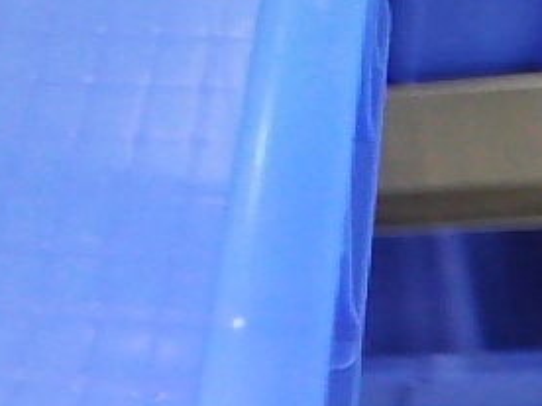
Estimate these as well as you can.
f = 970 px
**Checking: how far is the surface at (317, 199) from my camera right now, in cm? Round it. Don't use digits.**
eleven centimetres

**How far does the surface at (61, 124) lie from the point of view of this shot, in cm? Round it. Don't use digits.**
thirty-two centimetres

**Is it the surface at (101, 130) or the surface at (289, 130) that's farther from the camera?**
the surface at (101, 130)

**What's the range from the camera to the surface at (309, 244), in cm? Round it. Don't use digits.**
ten centimetres

**Depth reading at the surface at (8, 148), in cm? Round it. Don't use digits.**
thirty-one centimetres

**Determine whether the surface at (128, 253) is positioned at a distance of less than 40 centimetres from the camera.**
yep

